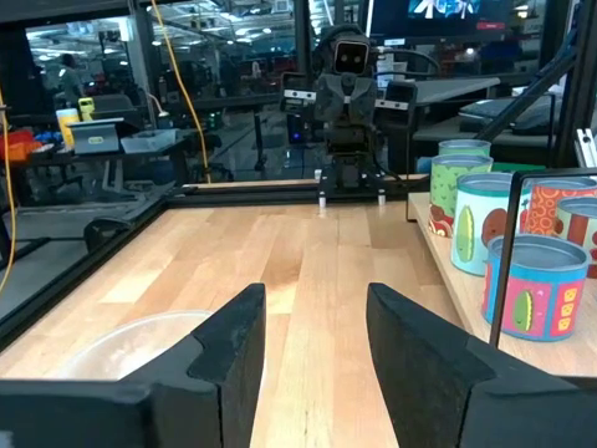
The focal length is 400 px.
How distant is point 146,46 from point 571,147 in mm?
3385

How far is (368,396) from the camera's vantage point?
31.6 cm

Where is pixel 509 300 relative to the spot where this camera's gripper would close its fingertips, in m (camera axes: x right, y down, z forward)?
(0.146, 0.035, 0.185)

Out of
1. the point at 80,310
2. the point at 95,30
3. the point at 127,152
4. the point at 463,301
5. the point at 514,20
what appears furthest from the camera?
the point at 95,30

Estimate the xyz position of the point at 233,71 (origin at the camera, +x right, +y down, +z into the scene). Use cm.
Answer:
(-58.7, -135.5, 355.8)

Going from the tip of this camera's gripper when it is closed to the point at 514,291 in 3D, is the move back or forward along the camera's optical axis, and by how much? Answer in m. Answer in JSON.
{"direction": "forward", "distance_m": 0.181}

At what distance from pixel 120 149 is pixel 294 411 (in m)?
1.92

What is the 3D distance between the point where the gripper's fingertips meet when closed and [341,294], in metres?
0.36

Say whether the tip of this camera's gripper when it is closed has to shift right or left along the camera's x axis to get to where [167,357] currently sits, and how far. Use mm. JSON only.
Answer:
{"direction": "left", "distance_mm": 26}

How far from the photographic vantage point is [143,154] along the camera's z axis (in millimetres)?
1923

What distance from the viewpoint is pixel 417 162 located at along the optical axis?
1031 mm

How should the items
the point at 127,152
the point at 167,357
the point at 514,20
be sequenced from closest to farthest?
the point at 167,357, the point at 514,20, the point at 127,152

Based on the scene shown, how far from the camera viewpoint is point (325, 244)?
23.23 inches

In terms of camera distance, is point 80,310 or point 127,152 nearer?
point 80,310

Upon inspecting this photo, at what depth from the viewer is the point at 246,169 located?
3863 millimetres

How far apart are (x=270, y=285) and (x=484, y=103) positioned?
2.870 ft

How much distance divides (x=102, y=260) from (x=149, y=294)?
0.455ft

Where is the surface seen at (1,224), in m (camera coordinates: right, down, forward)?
(-1.910, 0.003, 2.467)

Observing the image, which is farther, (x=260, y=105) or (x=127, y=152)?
(x=260, y=105)

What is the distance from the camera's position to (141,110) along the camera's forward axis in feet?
7.08

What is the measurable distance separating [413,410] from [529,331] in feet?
0.87

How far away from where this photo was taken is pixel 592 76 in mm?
643

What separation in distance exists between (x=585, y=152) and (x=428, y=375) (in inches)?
29.37

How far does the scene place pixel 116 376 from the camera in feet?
1.04

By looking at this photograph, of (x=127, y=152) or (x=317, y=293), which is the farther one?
(x=127, y=152)

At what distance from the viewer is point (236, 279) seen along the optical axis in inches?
20.01

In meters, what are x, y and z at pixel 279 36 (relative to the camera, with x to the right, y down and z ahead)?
(-0.175, -1.632, 3.508)
